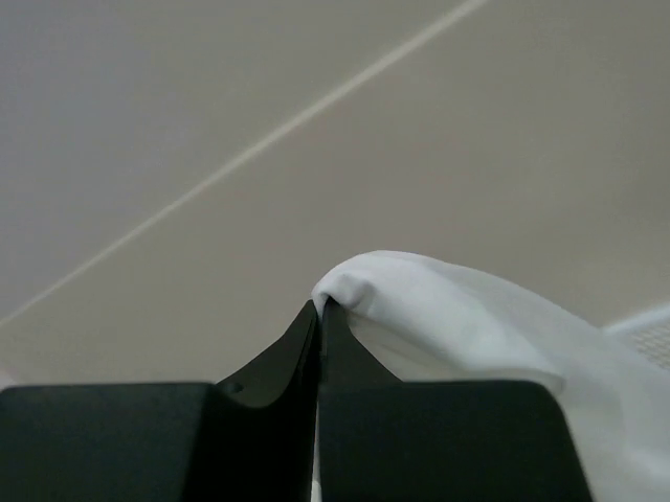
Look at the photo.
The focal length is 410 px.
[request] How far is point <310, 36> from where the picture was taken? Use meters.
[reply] 0.398 meters.
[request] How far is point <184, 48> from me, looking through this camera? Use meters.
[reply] 0.413 meters.
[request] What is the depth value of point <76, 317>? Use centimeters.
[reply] 63.5 centimeters.
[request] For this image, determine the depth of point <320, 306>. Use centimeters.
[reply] 13.8 centimeters.
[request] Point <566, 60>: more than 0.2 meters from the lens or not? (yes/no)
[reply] Yes.
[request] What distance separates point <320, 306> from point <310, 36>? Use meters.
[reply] 0.348 meters.
